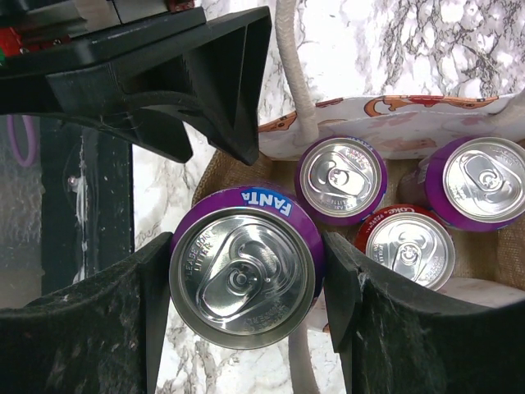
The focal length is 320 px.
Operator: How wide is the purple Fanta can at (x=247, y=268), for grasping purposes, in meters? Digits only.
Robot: 0.057
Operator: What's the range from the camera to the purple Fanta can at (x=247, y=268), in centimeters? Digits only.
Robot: 11.8
